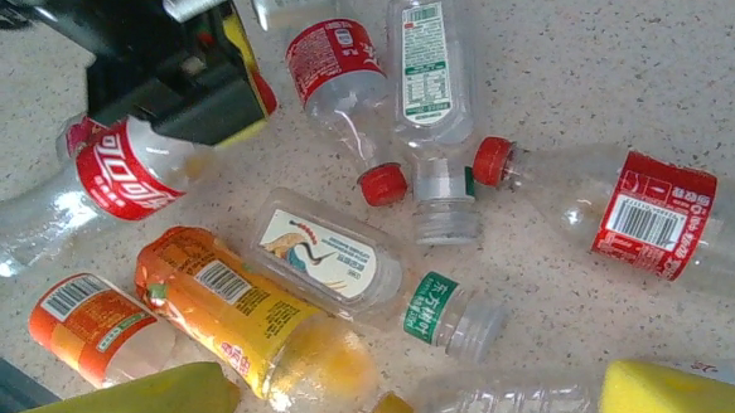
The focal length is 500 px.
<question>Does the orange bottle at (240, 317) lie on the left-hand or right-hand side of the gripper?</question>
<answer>left</answer>
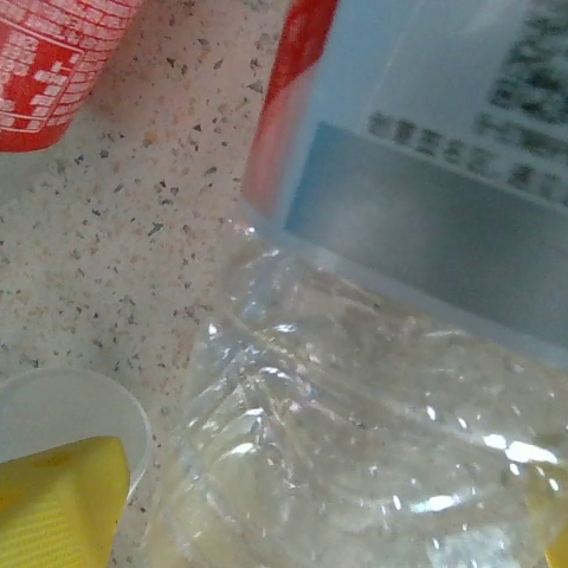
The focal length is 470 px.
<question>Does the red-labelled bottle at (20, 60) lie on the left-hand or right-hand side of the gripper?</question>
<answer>left</answer>
